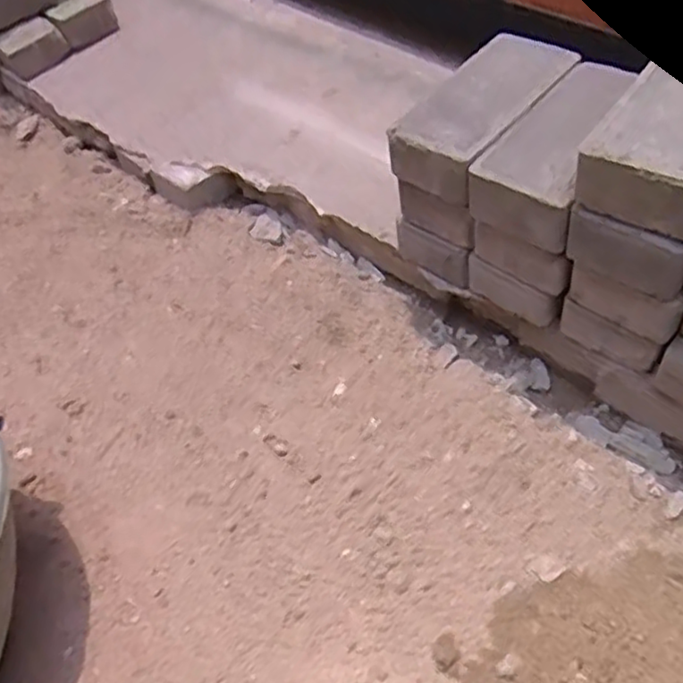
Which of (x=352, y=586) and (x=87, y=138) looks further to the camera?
(x=87, y=138)

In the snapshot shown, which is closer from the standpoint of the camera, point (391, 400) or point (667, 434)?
point (667, 434)

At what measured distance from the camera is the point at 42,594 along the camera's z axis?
0.655 meters

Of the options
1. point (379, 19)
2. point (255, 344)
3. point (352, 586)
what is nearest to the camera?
point (352, 586)

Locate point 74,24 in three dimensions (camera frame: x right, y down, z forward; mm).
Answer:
(-469, -557, 1219)

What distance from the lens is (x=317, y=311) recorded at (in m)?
0.894

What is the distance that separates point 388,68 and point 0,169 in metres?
0.665

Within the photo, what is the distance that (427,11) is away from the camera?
109.2 cm

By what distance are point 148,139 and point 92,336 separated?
391 mm

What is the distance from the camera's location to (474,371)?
2.653 ft

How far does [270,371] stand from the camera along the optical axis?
839mm

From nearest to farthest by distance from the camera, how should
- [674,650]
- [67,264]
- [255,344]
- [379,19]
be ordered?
[674,650] < [255,344] < [67,264] < [379,19]

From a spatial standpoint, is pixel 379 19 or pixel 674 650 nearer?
pixel 674 650

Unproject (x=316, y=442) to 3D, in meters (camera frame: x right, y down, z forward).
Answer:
(-0.028, 0.112, 0.764)

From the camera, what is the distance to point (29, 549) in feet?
2.266

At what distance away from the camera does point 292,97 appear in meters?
1.057

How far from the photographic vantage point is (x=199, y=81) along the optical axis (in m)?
1.141

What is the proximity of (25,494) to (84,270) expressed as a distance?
0.350 m

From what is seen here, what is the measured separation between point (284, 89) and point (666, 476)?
0.770 metres

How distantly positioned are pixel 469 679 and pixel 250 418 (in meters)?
0.352

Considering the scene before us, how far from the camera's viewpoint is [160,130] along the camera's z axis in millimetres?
1118

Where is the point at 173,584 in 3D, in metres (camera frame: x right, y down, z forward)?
(-0.160, 0.232, 0.664)

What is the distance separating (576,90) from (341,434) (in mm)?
428
